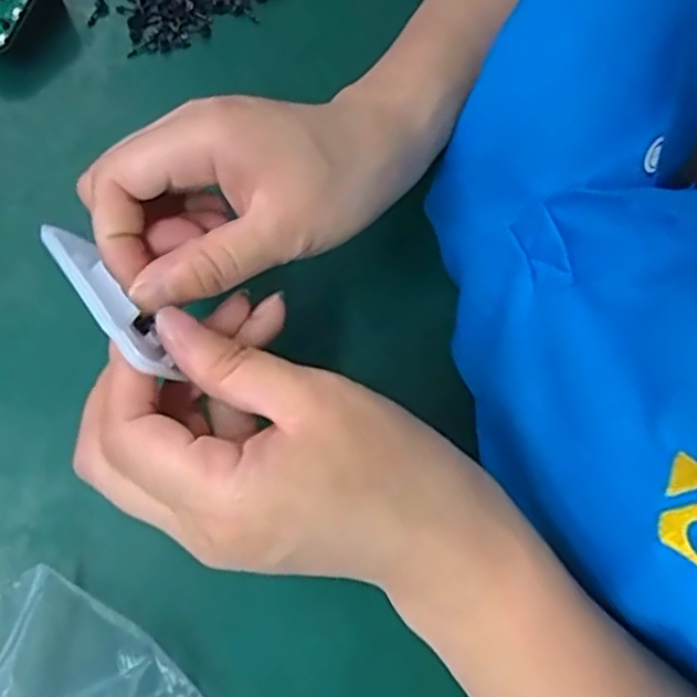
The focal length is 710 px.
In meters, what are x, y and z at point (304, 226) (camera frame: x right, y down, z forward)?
(-0.016, -0.041, 0.233)

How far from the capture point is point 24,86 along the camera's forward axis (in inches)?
13.42

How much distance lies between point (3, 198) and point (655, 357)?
295 mm

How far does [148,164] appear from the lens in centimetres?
21.4

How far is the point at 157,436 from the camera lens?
0.648 feet

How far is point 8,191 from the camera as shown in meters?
0.332

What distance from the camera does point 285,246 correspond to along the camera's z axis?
0.235m

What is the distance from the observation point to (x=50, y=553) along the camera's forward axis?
284 mm

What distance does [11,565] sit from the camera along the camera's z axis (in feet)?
0.918

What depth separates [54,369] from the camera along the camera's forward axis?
307 millimetres

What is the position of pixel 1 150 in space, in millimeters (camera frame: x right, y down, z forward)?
(-181, -103, 335)

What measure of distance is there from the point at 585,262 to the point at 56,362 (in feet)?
0.729

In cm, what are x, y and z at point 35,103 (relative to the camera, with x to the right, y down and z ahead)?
(-16.7, -13.0, 34.1)

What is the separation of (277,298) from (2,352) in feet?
0.470

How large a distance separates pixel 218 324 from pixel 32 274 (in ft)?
0.439

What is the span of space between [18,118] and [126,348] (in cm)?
20.8

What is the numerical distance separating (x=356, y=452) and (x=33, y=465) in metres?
0.161

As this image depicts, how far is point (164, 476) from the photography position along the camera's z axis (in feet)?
0.637
